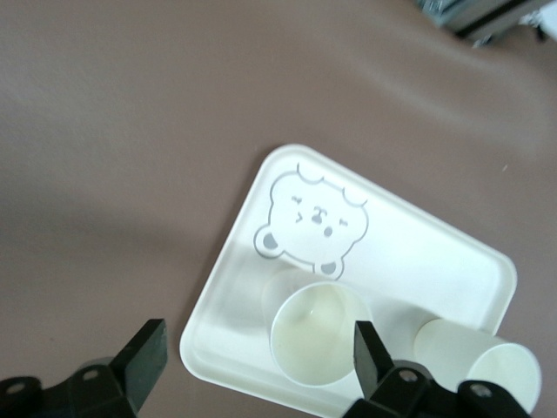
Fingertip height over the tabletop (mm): 140
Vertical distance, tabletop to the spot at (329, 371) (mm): 78
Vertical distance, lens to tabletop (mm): 298
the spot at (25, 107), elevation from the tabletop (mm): 0
